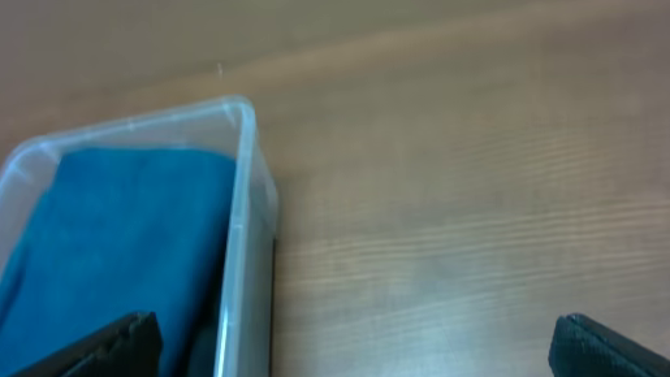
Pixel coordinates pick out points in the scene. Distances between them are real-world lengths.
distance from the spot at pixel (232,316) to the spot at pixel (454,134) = 35 cm
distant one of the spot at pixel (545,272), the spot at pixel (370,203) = The spot at pixel (370,203)
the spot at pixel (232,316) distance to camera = 31 cm
